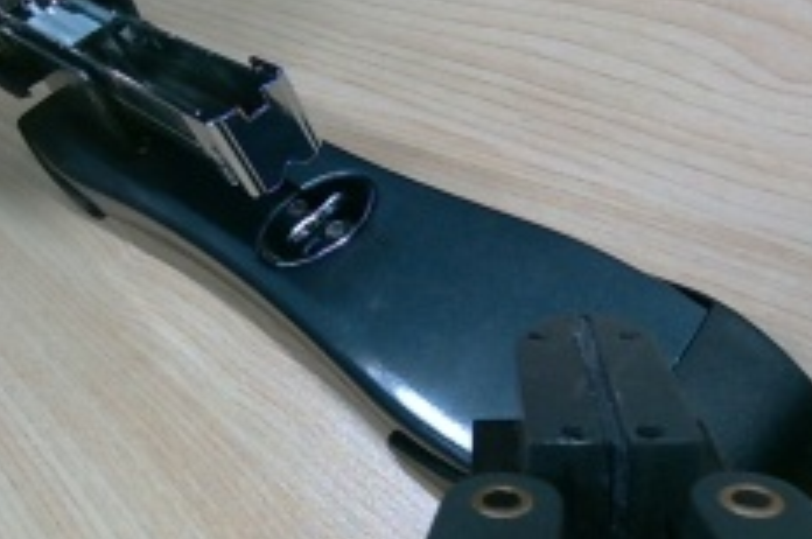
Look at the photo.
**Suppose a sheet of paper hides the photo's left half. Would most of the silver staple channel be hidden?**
yes

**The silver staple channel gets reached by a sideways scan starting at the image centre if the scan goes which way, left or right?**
left

